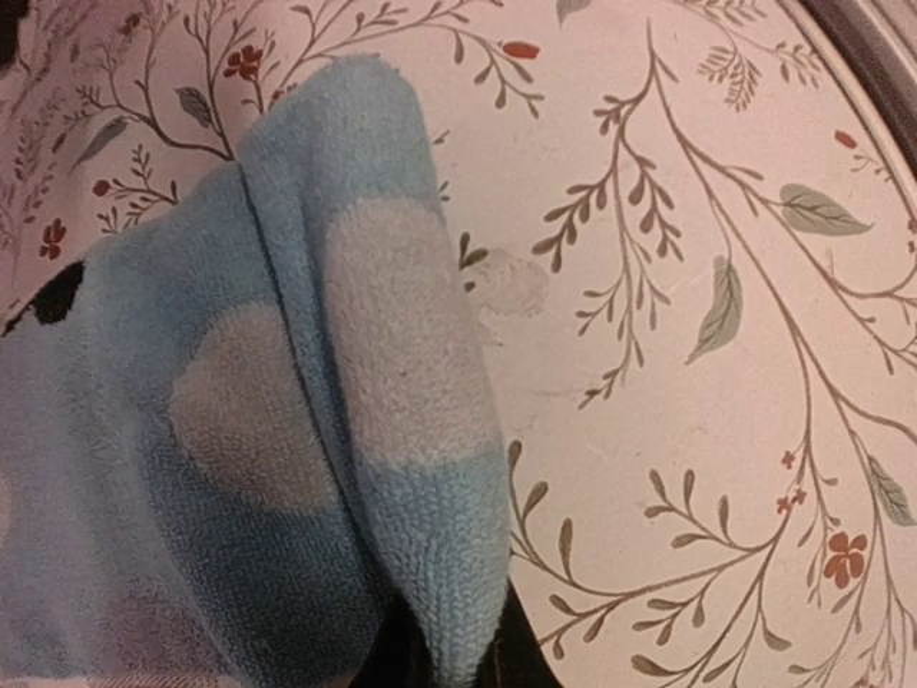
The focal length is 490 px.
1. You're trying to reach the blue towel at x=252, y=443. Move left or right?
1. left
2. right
1. left
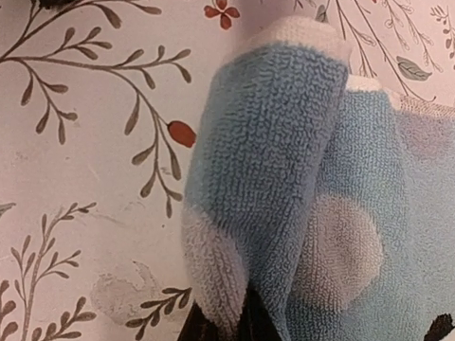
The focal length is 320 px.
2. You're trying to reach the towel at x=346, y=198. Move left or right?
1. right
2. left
1. right
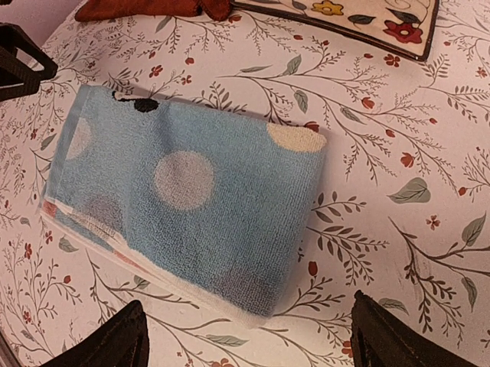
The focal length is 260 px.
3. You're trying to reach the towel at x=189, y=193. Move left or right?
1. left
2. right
1. left
